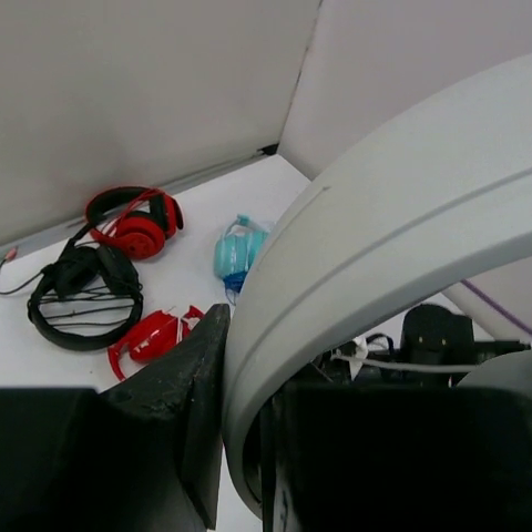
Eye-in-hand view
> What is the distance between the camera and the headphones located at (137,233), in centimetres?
~75 centimetres
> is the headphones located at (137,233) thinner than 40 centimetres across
yes
